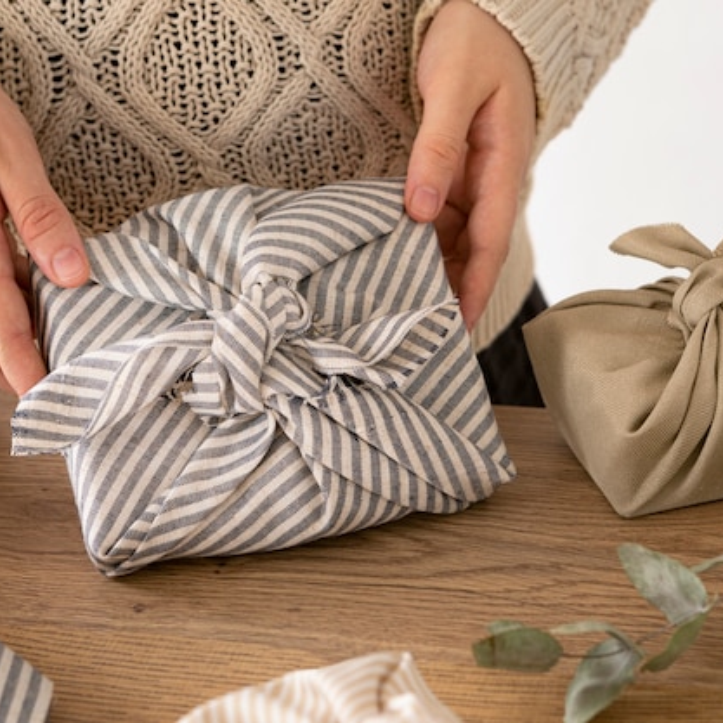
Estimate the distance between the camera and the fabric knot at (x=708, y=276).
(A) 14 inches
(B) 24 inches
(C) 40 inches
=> (C)
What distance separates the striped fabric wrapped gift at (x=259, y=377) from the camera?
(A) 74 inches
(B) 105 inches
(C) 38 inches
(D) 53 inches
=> (C)
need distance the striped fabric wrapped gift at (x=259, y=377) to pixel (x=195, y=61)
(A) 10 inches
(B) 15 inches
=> (A)
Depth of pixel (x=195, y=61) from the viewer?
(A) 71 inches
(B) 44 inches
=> (B)
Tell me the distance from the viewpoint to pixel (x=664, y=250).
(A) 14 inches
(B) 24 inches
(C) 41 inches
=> (C)
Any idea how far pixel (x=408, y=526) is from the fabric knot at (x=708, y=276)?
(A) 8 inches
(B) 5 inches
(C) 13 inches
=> (A)
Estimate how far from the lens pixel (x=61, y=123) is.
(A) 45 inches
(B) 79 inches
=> (A)
